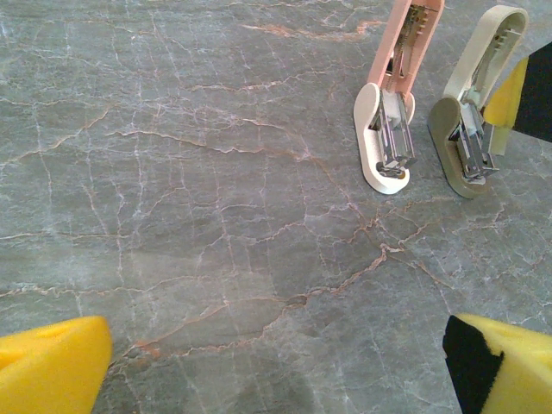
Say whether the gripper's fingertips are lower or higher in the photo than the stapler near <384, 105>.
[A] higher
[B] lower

[B] lower

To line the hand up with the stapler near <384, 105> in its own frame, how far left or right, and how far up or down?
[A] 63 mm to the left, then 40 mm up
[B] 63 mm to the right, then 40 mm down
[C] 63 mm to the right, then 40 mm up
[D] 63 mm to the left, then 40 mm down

[C] 63 mm to the right, then 40 mm up

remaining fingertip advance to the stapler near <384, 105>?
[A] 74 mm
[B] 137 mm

[B] 137 mm

